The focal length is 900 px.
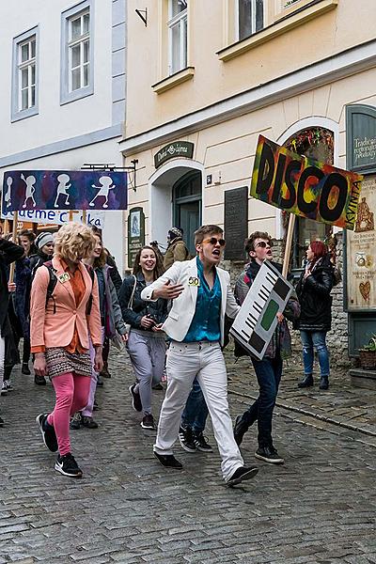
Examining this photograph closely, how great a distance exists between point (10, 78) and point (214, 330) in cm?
1651

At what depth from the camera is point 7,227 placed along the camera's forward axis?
2116 cm

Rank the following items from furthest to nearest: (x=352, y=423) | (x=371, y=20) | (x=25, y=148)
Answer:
(x=25, y=148) → (x=371, y=20) → (x=352, y=423)

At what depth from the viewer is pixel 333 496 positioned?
5.87 meters

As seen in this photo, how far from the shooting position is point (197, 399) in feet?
23.7

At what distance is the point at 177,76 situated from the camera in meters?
15.5

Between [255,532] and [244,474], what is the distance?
34.7 inches

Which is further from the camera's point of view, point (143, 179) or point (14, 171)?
point (143, 179)

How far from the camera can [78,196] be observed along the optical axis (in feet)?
42.3

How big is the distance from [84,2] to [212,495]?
48.1 feet

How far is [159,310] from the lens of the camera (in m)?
8.19

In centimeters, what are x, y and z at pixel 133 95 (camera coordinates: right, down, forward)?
(-104, -354, 1705)

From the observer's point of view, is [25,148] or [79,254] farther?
[25,148]

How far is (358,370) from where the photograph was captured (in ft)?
34.1

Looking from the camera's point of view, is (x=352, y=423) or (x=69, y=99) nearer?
(x=352, y=423)

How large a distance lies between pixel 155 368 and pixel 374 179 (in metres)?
4.33

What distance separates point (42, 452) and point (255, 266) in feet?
7.30

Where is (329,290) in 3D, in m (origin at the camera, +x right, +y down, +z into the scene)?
(1.63, 0.10, 10.36)

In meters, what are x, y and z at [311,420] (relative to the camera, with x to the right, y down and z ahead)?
(1.19, 1.33, 8.62)

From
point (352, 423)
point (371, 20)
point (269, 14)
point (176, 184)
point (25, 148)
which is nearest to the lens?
point (352, 423)

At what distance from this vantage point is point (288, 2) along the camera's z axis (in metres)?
12.8

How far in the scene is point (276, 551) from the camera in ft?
15.4

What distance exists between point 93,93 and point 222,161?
4911mm
